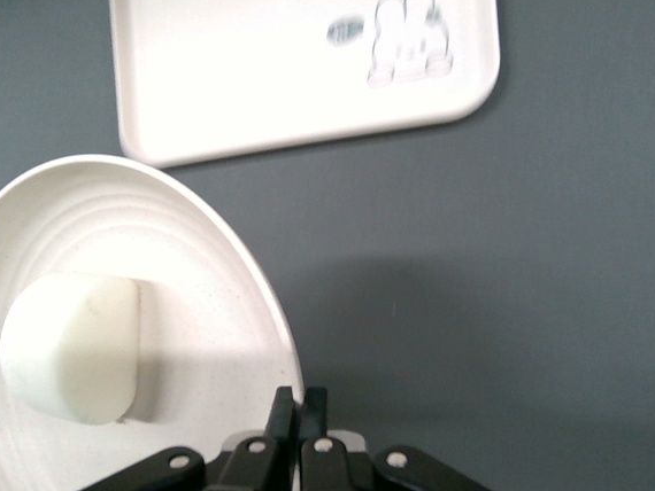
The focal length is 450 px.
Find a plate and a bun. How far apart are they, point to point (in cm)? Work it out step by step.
Plate: at (198, 286), depth ≈ 17.4 cm
Bun: at (72, 344), depth ≈ 15.5 cm
Offset in the image plane ≈ 4.4 cm
Depth offset = 17.4 - 15.5 = 1.9 cm
Distance = √(offset in the image plane² + depth offset²) = √(4.4² + 1.9²) = 4.8 cm
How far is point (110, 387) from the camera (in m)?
0.171
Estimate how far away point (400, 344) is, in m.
0.313
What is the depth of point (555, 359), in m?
0.283
